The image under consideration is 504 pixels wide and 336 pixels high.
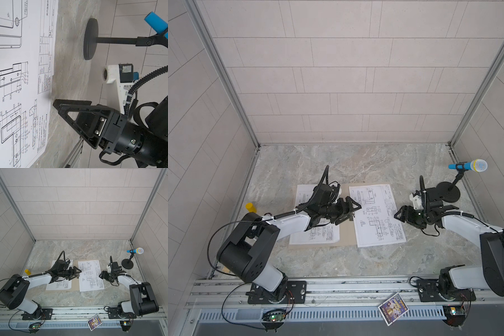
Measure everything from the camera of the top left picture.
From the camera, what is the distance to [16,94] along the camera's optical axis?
0.188 metres

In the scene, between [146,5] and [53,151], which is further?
[146,5]

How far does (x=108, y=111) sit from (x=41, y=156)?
6.06 inches

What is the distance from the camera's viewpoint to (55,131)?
1.177ft

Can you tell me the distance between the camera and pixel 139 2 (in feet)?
2.195

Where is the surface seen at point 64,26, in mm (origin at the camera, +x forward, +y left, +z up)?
(318, 40, 104)

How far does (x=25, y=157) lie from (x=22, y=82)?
119 millimetres

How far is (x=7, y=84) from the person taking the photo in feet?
0.547

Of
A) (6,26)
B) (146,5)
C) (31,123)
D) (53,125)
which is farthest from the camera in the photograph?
(146,5)

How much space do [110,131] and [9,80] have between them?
171 mm

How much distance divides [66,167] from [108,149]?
0.952ft

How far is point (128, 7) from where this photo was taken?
67.5cm

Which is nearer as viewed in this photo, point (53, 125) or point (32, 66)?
point (32, 66)

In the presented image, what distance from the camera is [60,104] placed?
0.859 feet

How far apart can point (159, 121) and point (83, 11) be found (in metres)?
0.284

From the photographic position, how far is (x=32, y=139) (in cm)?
24.9

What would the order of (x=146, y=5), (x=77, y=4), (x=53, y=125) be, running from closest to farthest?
1. (x=53, y=125)
2. (x=77, y=4)
3. (x=146, y=5)

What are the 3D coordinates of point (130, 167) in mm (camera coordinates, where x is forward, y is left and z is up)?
(712, -174, -315)

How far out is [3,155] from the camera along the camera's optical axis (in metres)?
0.175

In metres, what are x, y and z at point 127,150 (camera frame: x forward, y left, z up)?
(0.299, -0.068, -0.107)

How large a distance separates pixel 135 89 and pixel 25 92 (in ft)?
0.651

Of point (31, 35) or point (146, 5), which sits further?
point (146, 5)

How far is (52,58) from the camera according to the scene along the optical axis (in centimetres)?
28.0
